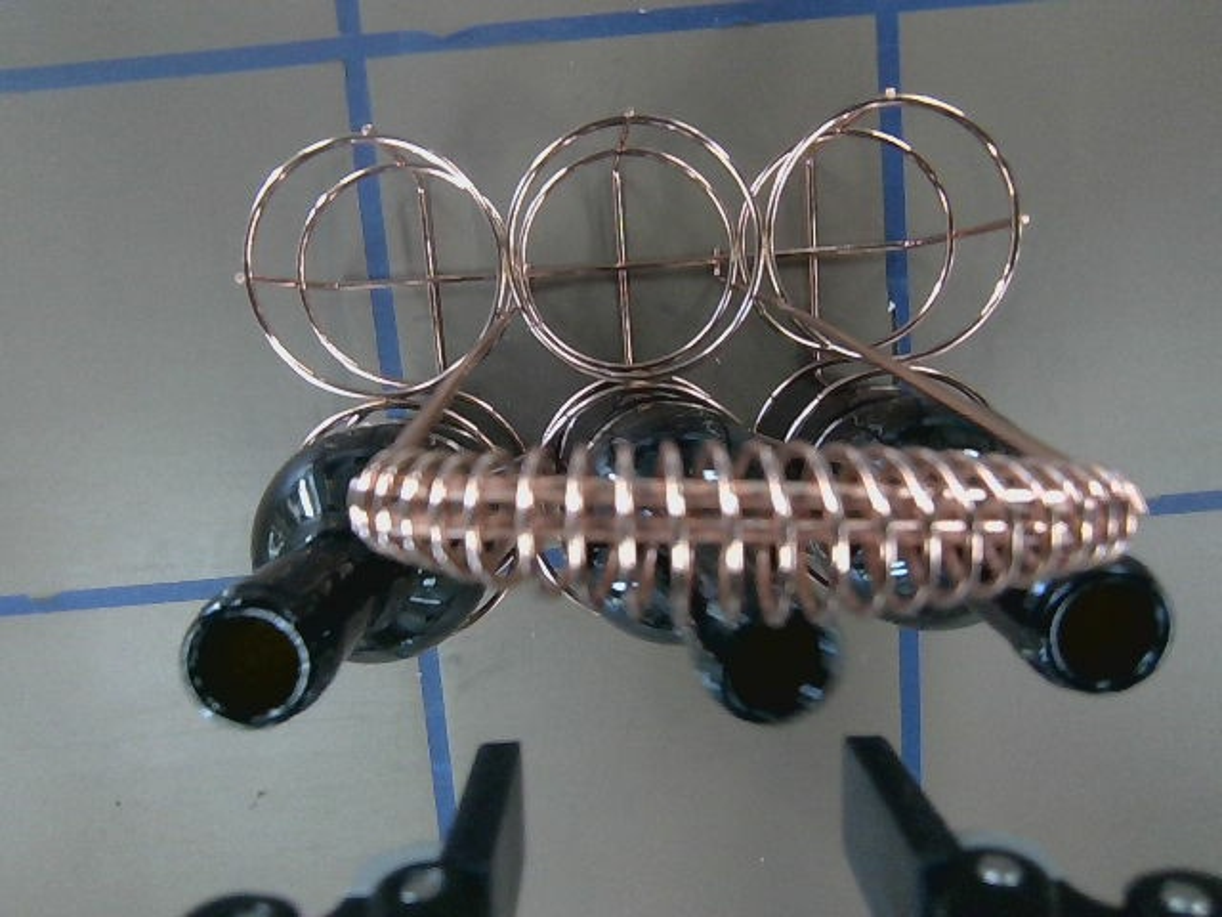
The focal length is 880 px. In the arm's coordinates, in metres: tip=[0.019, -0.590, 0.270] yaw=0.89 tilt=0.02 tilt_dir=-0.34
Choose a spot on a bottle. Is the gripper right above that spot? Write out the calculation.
Bottle: pixel (319, 602)
Going straight down, the gripper lands at: (639, 520)
Error right in the image ~ -0.070 m
Error up in the image ~ 0.031 m (measured parallel to the ground, though from here the point appears below the landing spot)
Image right, in the arm's axes = (cos(yaw), sin(yaw)) = (cos(0.89), sin(0.89)) = (0.629, 0.777)
Image up, in the arm's axes = (-sin(yaw), cos(yaw)) = (-0.777, 0.629)
Move = error right * image right + error up * image up = -0.070 * (0.629, 0.777) + 0.031 * (-0.777, 0.629) = (-0.068, -0.035) m
Goal = tip + move = (0.019, -0.590) + (-0.068, -0.035) = (-0.049, -0.625) m
Distance to move = sqrt((-0.068)**2 + (-0.035)**2) = 0.076 m
Lined up (within 0.02 m)? 0.076 >= 0.02, so no
